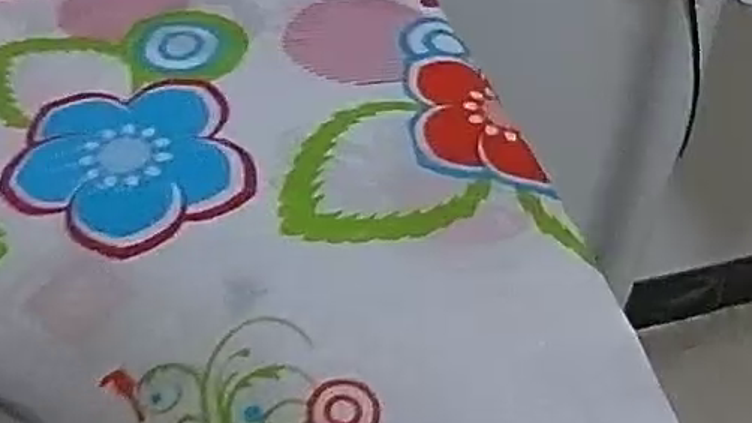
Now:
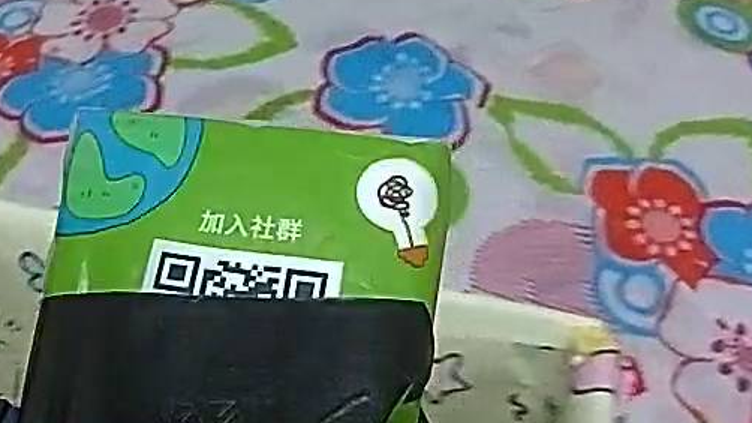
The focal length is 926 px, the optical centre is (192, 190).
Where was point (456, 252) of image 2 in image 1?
out of view
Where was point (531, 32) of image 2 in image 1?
out of view
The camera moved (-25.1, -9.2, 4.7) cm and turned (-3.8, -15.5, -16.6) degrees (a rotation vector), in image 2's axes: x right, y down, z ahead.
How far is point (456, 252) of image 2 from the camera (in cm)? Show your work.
Same point in image 1: out of view, so can't triangulate
Depth: about 31.6 cm
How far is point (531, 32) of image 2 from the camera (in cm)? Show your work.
Same point in image 1: out of view, so can't triangulate
Depth: about 41.7 cm
